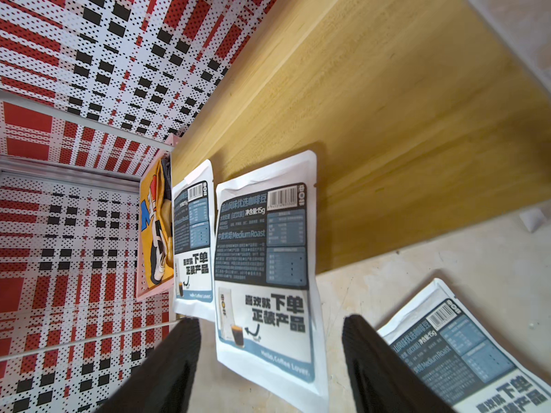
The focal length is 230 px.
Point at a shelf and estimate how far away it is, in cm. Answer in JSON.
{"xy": [400, 125], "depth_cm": 11.1}
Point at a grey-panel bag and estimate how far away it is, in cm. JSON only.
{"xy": [264, 279], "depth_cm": 14.3}
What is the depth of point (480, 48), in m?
0.094
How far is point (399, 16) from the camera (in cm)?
11.8
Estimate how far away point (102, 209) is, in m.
0.692
